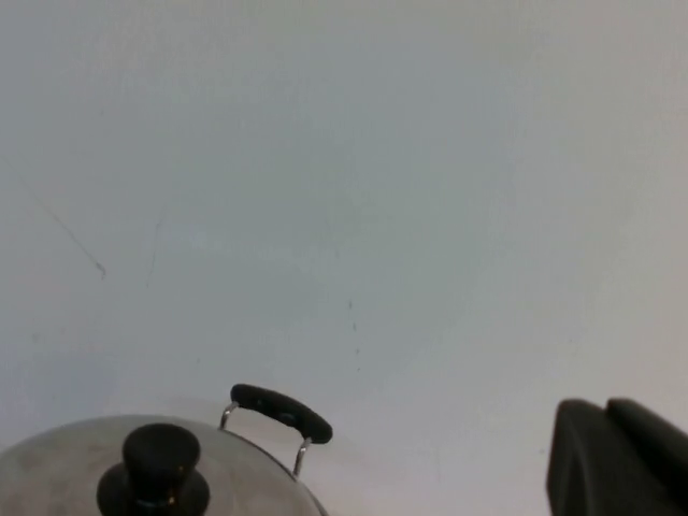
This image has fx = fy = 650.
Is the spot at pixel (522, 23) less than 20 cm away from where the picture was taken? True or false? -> false
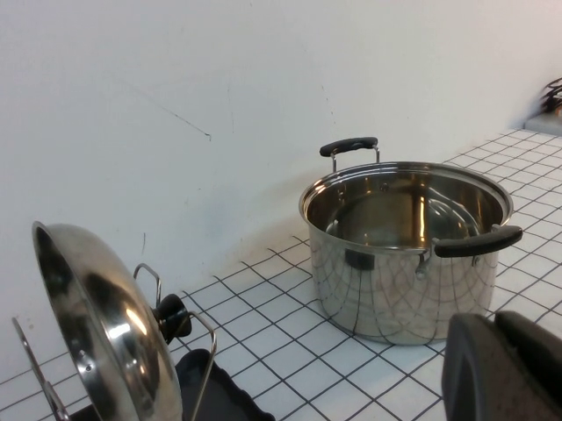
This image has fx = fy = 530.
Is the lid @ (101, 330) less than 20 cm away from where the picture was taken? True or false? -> false
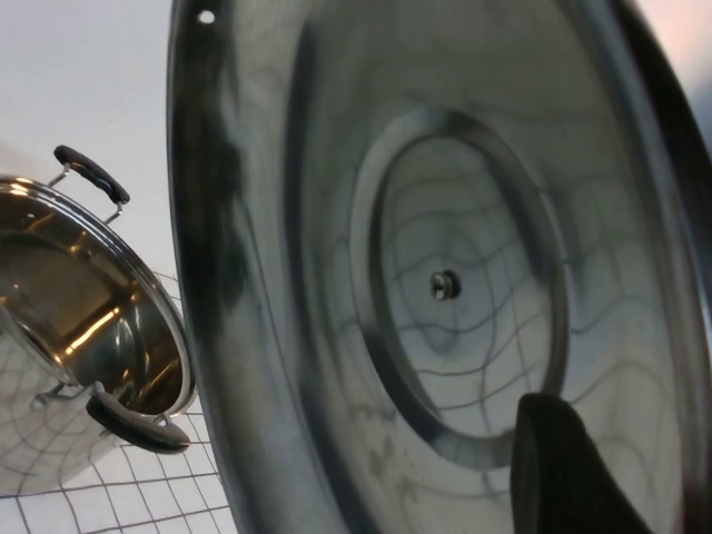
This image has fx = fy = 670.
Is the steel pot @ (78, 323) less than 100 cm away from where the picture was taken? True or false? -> true
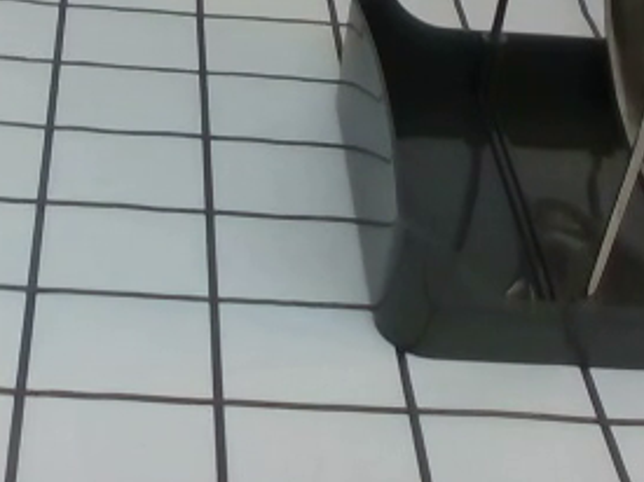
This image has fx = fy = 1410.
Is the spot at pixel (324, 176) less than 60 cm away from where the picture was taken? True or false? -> true
